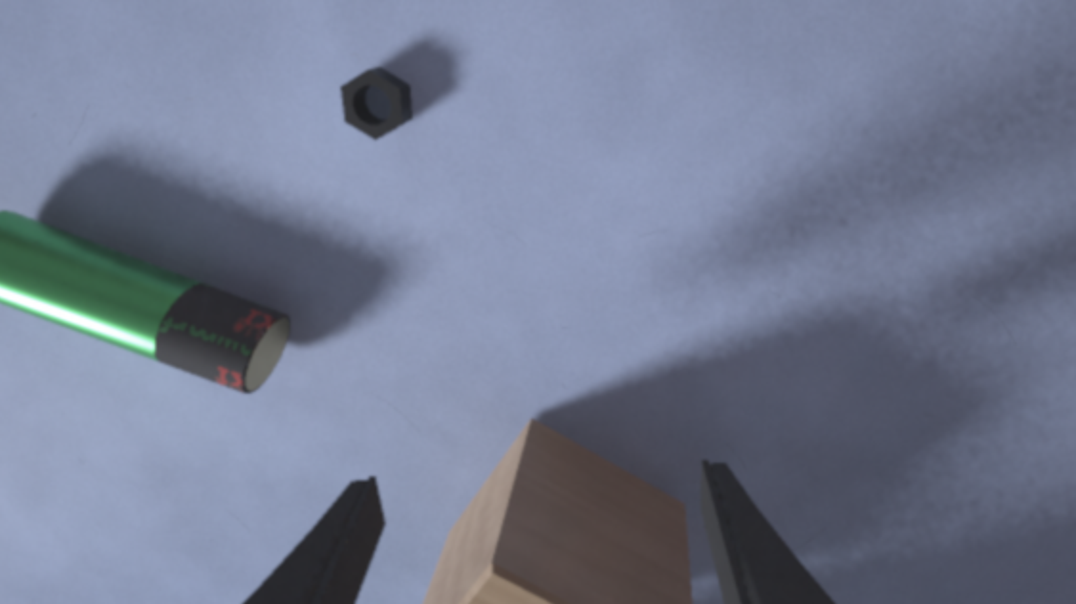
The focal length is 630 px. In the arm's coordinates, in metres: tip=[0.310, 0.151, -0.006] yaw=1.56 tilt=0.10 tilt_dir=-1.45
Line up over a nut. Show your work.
Nut: pixel (362, 111)
Where the gripper would land: (562, 390)
Error right in the image ≈ -0.039 m
Error up in the image ≈ 0.075 m
Image right, in the arm's axes = (cos(yaw), sin(yaw)) = (cos(1.56), sin(1.56)) = (0.011, 1.000)
Image up, in the arm's axes = (-sin(yaw), cos(yaw)) = (-1.000, 0.011)
Move = error right · image right + error up · image up = -0.039 · (0.011, 1.000) + 0.075 · (-1.000, 0.011) = (-0.075, -0.038) m
Goal = tip + move = (0.310, 0.151) + (-0.075, -0.038) = (0.235, 0.113) m
Distance to move = √((-0.075)² + (-0.038)²) = 0.084 m
Lined up before moving (within 0.02 m)? 0.084 ≥ 0.02, so no
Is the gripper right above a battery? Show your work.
Battery: pixel (125, 301)
Where the gripper would land: (562, 390)
Error right in the image ≈ -0.095 m
Error up in the image ≈ 0.036 m
Image right, in the arm's axes = (cos(yaw), sin(yaw)) = (cos(1.56), sin(1.56)) = (0.011, 1.000)
Image up, in the arm's axes = (-sin(yaw), cos(yaw)) = (-1.000, 0.011)
Move = error right · image right + error up · image up = -0.095 · (0.011, 1.000) + 0.036 · (-1.000, 0.011) = (-0.037, -0.095) m
Goal = tip + move = (0.310, 0.151) + (-0.037, -0.095) = (0.273, 0.056) m
Distance to move = √((-0.037)² + (-0.095)²) = 0.102 m
Lined up (within 0.02 m)? 0.102 ≥ 0.02, so no
